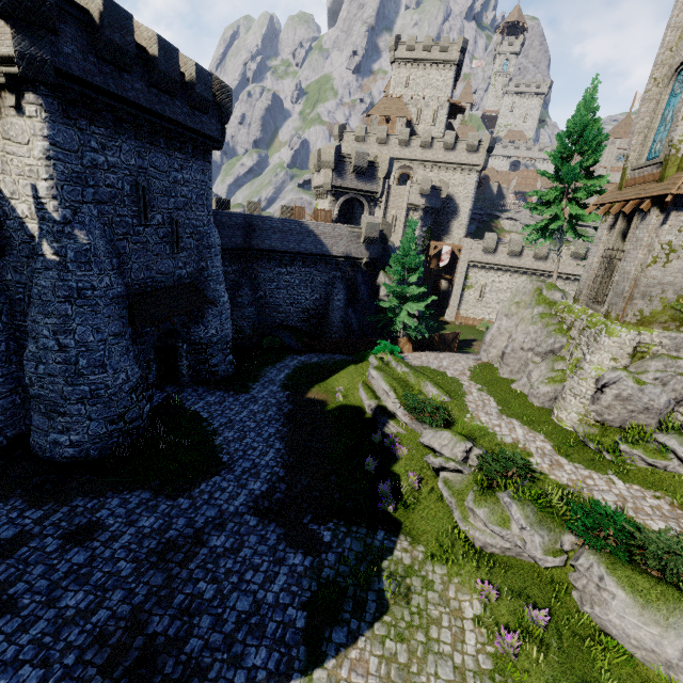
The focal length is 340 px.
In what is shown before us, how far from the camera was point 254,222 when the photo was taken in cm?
2695

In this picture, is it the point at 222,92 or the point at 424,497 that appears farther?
the point at 222,92

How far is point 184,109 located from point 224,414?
50.9 feet

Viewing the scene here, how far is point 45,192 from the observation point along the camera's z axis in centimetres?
1208

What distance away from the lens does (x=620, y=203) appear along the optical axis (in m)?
17.4

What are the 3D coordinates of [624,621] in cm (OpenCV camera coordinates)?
(731, 722, 880)

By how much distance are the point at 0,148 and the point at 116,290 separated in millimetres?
5763

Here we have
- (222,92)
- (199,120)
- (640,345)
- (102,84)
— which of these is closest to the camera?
(102,84)

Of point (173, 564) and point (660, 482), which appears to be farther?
point (660, 482)

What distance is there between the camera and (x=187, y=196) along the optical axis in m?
18.6

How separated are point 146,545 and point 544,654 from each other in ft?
39.5

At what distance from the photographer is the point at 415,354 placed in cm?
2680

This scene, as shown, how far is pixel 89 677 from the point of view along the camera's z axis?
7961mm

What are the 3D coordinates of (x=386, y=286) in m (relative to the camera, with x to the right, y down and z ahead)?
(3.66, -4.44, 27.58)

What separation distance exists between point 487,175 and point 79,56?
83.4m

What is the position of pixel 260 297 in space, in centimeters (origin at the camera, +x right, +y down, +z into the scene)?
(-700, -385, 2966)

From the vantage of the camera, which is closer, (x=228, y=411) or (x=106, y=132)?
(x=106, y=132)

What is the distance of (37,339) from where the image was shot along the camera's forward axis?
529 inches

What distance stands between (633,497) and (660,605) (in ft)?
13.9

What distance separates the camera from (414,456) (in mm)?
15953

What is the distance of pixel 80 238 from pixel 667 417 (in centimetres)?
2382

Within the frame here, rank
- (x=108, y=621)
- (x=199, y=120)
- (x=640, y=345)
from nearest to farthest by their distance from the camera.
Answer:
(x=108, y=621) < (x=640, y=345) < (x=199, y=120)

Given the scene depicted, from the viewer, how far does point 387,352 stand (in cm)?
2306
